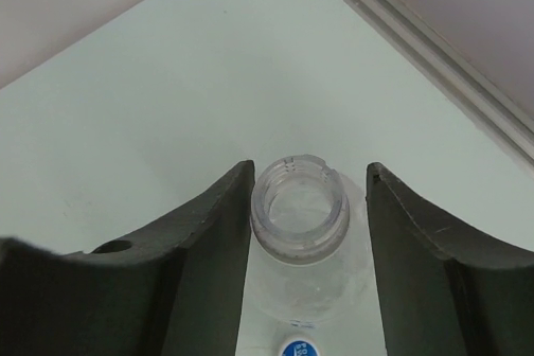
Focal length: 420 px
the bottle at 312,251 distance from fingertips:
31 millimeters.
